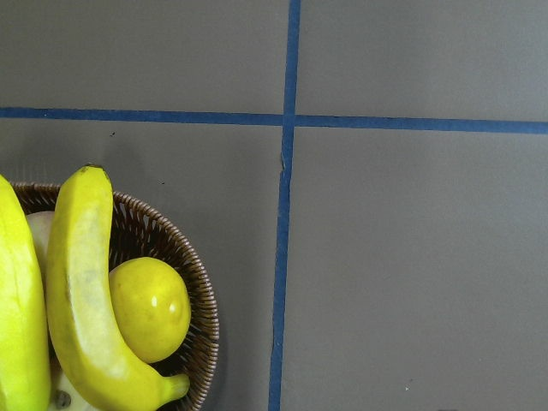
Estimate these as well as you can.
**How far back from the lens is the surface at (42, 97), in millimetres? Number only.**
366

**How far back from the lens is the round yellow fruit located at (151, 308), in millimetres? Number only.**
276

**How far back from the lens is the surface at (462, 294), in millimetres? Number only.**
339

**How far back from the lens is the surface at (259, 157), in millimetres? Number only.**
351

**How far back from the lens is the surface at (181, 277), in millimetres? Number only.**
316

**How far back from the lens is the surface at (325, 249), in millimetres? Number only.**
347

